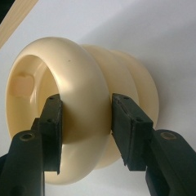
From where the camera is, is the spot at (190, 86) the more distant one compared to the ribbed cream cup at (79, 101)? Yes.
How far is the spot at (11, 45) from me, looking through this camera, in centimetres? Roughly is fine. It's 39cm away.
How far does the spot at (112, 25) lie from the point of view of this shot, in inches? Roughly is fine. It's 8in away.
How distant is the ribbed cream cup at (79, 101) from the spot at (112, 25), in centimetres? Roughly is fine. Somewhere around 14cm.
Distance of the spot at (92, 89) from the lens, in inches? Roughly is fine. Roughly 4in from the viewpoint.
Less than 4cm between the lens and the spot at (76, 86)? No.
